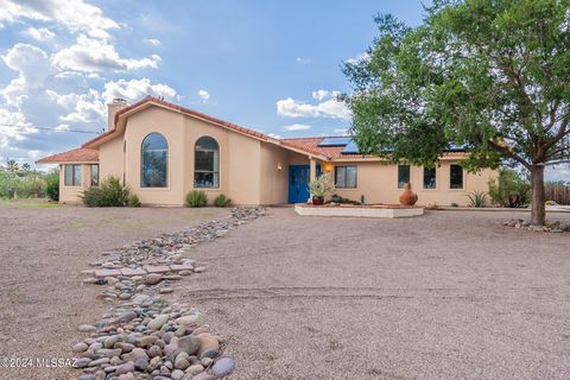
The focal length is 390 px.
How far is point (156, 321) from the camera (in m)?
3.790
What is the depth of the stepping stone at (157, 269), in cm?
599.2
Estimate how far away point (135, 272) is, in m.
5.854
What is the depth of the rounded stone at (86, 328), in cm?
361.5
